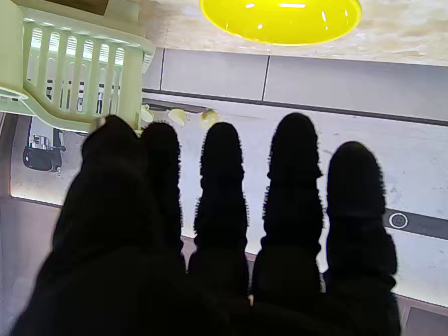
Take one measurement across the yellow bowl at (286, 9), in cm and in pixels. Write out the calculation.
Real size ≈ 14.4 cm
Edges: (201, 9), (361, 9)
Size in pixels = 361 - 201 = 160 px
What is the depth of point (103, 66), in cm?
37.9
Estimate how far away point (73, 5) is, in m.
0.43
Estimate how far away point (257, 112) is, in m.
0.57
